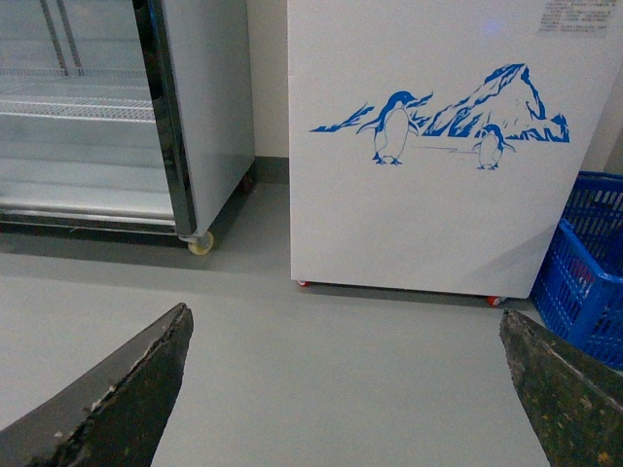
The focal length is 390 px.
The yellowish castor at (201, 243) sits 37.9 inches from the camera.
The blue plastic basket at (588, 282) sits 26.8 inches from the camera.
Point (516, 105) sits 24.1 inches from the camera.
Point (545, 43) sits 22.3 inches from the camera.
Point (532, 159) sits 25.9 inches from the camera.
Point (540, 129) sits 24.7 inches from the camera.
